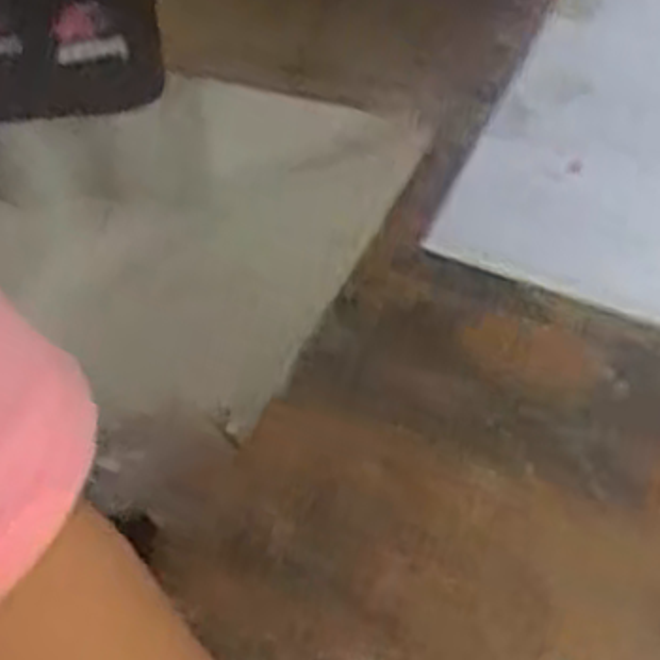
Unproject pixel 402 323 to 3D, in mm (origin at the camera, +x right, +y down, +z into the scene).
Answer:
(31, -3, 598)

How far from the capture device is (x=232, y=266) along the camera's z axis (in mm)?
1682

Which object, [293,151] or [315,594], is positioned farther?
[293,151]

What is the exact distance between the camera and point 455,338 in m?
0.593

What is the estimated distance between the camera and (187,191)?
1.675 meters

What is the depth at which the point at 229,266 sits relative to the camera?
1680 mm

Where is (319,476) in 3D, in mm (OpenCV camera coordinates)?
(-4, 57, 546)

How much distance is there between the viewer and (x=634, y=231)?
0.615 m

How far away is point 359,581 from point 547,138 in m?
0.236

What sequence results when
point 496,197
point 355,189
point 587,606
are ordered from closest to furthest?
point 587,606, point 496,197, point 355,189

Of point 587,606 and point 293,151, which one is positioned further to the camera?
point 293,151

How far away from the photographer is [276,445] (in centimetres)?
55.6

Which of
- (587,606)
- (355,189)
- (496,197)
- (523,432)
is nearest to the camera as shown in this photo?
(587,606)

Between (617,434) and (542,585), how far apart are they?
78 millimetres

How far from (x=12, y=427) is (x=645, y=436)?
0.875 ft

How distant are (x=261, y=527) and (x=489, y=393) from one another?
4.43 inches

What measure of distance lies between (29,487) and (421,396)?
20.7 centimetres

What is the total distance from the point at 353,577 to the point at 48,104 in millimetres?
1230

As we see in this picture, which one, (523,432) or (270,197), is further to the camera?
(270,197)

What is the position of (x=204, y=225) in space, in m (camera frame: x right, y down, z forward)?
(-0.148, -0.123, 1.682)

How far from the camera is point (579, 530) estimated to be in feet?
1.739

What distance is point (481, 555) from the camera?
524 millimetres

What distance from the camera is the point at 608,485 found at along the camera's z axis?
21.41 inches
